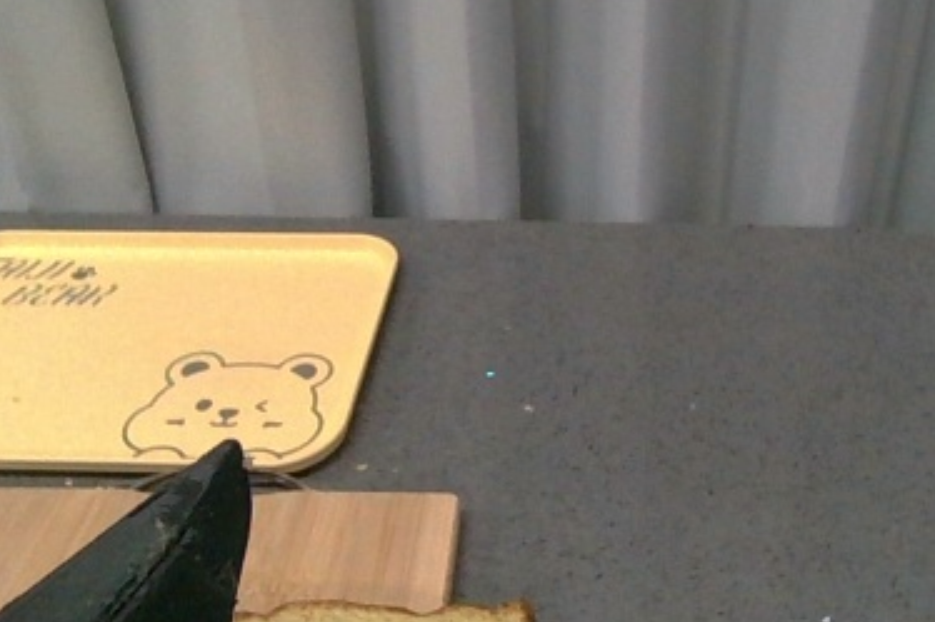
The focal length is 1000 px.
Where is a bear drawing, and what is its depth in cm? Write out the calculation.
Position in the image: (258, 405)
Opposite edges: (143, 405), (316, 405)
Size in pixels = 316 − 143 = 173 px
Actual size ≈ 9.6 cm
Distance from the camera = focal length × actual size ÷ size in pixels = 1000 × 9.6 ÷ 173 = 55.5 cm
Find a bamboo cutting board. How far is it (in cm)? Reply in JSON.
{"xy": [381, 550], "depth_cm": 43.9}
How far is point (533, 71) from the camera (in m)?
0.71
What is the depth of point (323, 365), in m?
0.57
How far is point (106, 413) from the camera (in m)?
0.54
